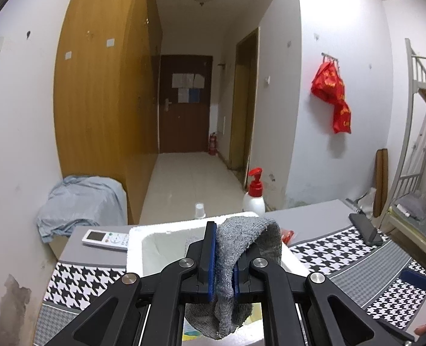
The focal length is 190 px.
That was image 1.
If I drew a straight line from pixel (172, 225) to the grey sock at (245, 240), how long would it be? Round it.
~16 cm
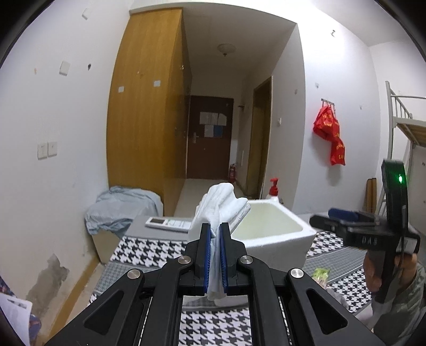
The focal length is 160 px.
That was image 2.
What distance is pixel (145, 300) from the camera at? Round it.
~6 cm
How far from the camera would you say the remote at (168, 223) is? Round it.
~54 cm
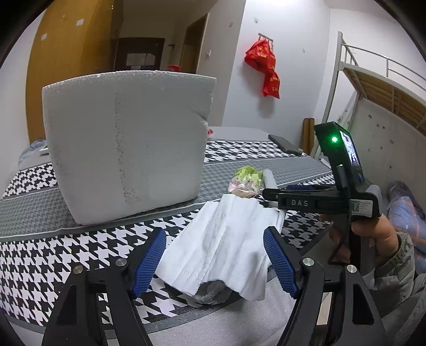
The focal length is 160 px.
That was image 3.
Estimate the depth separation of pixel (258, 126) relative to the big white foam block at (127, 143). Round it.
~153 cm
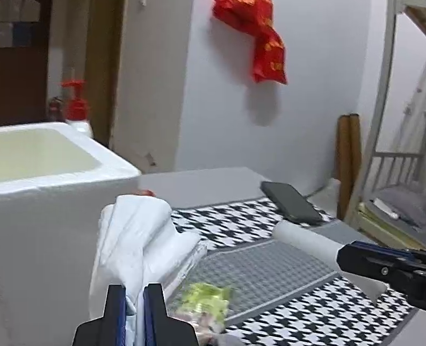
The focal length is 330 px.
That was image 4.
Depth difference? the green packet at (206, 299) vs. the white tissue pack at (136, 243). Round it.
~17 cm
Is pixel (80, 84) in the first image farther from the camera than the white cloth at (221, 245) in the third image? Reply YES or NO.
YES
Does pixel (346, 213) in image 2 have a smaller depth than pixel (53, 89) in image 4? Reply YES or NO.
YES
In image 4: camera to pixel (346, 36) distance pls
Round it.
~209 cm
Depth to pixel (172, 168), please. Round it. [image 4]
~165 cm
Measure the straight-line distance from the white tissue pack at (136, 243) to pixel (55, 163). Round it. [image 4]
~20 cm
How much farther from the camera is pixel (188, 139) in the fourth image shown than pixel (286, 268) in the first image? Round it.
145 cm
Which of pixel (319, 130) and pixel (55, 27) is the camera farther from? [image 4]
Pixel (55, 27)
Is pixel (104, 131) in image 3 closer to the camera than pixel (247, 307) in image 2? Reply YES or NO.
YES
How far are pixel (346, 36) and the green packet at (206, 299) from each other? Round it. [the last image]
~232 cm
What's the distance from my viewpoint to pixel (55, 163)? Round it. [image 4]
~29 cm
